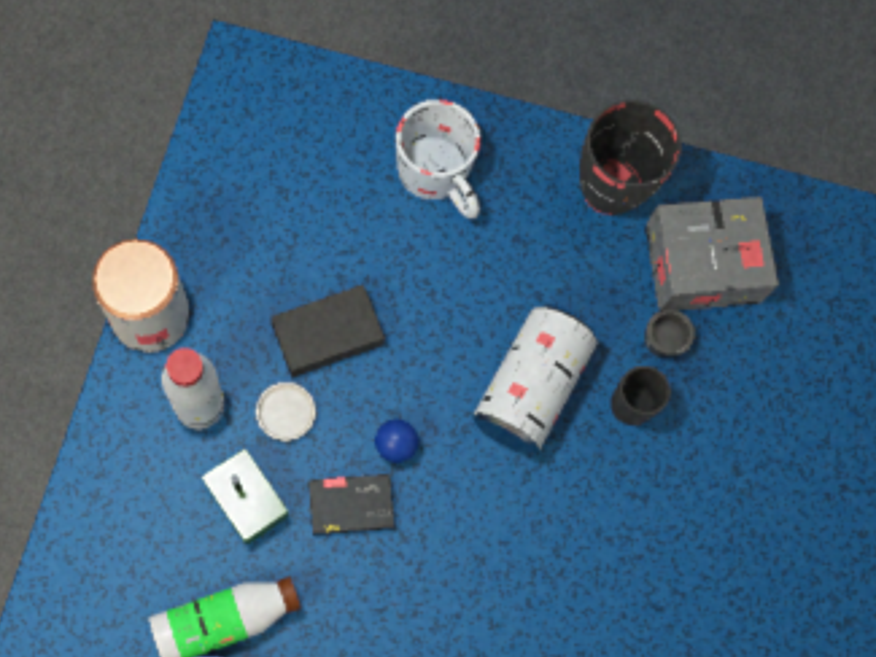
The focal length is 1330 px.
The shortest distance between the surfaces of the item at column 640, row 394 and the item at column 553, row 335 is 1.3 inches.
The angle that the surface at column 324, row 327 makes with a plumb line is 90°.
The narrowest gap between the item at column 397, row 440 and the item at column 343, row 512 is 0.4 inches.
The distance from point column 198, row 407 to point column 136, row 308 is 4.0 inches.
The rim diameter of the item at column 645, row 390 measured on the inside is 1.6 inches.
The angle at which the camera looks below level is 72°.
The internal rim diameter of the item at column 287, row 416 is 2.0 inches.
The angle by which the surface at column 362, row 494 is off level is 0°.
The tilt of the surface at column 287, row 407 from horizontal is 1°.
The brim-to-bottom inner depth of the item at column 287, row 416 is 0.3 inches.
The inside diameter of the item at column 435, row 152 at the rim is 2.8 inches.
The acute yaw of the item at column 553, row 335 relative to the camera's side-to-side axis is 62°.
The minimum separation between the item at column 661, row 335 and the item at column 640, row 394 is 1.2 inches.
